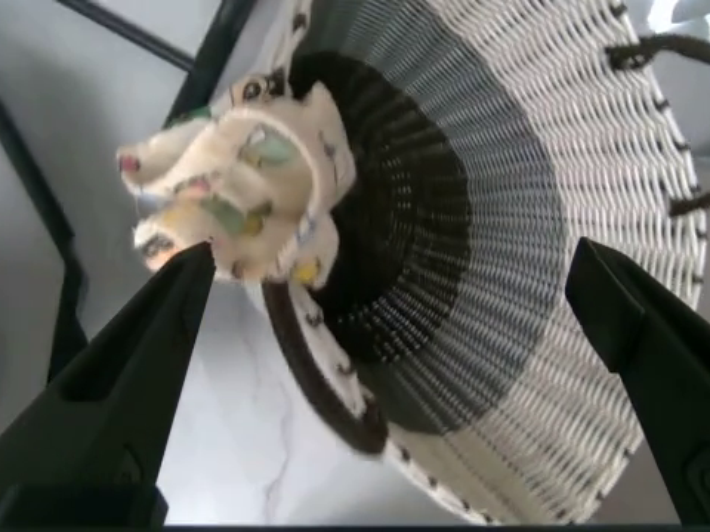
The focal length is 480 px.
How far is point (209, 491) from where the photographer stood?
724mm

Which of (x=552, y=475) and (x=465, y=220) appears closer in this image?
(x=552, y=475)

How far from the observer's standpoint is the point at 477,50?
430mm

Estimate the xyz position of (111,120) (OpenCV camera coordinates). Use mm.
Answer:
(-304, -182, 597)

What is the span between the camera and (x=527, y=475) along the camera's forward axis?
0.450m

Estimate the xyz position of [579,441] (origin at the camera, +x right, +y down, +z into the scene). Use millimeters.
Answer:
(207, 162, 440)

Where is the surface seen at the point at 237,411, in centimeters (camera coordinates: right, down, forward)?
(-17.8, 22.0, 72.4)

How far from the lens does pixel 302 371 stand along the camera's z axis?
0.710 feet

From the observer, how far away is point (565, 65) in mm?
376

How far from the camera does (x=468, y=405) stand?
0.537 metres

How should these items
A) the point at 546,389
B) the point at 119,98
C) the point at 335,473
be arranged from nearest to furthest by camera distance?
1. the point at 546,389
2. the point at 119,98
3. the point at 335,473

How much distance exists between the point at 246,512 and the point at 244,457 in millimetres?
94

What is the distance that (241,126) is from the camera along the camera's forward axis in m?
0.187

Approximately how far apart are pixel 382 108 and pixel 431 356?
12.72 inches

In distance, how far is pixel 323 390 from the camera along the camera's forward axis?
0.219m

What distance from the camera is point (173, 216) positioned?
0.684 ft

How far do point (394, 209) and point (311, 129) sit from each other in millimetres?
508

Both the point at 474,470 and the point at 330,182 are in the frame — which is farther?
the point at 474,470

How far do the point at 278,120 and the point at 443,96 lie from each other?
0.386 meters

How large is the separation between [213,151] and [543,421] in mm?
424

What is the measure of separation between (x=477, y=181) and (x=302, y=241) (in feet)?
1.417

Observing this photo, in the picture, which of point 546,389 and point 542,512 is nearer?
point 542,512

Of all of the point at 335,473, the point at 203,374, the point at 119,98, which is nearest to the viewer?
the point at 119,98
